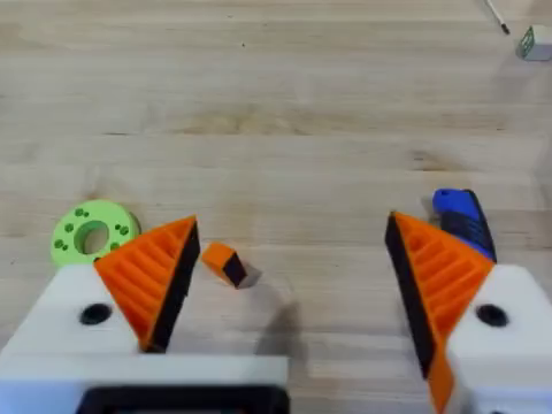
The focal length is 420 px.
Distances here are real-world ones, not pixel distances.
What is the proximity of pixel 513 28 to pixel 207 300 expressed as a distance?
516 millimetres

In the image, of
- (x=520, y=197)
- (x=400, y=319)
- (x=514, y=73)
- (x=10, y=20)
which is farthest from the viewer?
(x=10, y=20)

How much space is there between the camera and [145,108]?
0.529m

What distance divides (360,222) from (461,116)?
0.185 m

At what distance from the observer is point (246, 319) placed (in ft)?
1.385

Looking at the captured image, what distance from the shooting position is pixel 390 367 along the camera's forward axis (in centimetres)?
39.7

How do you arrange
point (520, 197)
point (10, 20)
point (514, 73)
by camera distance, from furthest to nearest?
1. point (10, 20)
2. point (514, 73)
3. point (520, 197)

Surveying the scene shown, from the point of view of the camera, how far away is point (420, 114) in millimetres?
501

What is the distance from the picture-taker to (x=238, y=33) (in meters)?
0.568

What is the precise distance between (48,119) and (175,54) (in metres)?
0.180

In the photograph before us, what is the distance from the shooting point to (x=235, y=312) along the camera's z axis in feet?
1.396

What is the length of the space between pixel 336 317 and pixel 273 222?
0.120 m

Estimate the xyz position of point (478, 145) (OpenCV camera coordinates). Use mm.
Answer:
(233, -71, 481)

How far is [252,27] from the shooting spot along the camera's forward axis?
1.873 feet

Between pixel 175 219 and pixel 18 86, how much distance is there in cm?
29.8

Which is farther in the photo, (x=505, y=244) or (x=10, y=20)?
(x=10, y=20)

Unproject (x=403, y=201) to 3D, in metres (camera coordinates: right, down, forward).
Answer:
(0.139, -0.006, 0.460)

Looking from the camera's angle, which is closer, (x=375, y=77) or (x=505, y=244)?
(x=505, y=244)

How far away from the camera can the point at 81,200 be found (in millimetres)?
484

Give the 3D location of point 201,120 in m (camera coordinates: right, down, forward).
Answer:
(-0.091, -0.107, 0.517)

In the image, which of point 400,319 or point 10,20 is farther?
point 10,20

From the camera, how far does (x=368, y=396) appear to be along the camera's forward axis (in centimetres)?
39.0

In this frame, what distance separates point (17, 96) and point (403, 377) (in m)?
0.568
